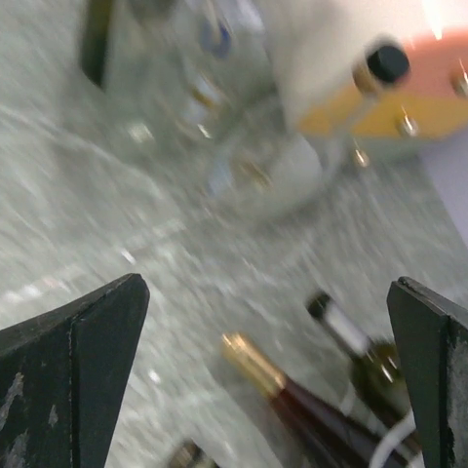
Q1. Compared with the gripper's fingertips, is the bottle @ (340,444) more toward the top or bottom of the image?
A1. Bottom.

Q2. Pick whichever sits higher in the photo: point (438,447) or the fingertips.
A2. The fingertips.

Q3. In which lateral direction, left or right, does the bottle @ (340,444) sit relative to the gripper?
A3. Right.

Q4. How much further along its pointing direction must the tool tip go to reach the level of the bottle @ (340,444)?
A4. Roughly 1.9 cm.

